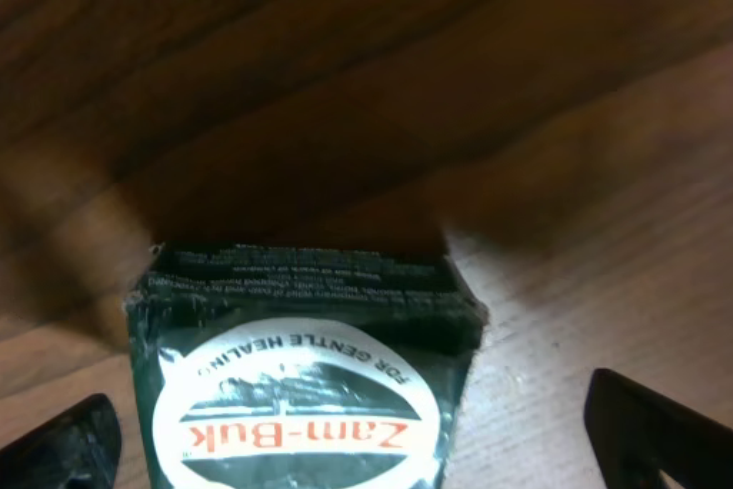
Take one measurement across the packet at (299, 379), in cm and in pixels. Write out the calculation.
Physical span ≈ 6.0 cm
Edges: (135, 379), (465, 379)
Apparent span = 465 − 135 = 330 px
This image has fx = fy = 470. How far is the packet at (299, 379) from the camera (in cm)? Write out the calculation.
Depth = focal length × physical span / apparent span = 470 × 6.0 / 330 = 8.5 cm
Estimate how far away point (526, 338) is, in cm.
11.5
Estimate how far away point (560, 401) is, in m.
0.124
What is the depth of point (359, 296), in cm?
8.3
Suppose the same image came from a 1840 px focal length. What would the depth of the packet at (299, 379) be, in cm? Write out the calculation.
Depth = focal length × physical span / apparent span = 1840 × 6.0 / 330 = 33.5 cm
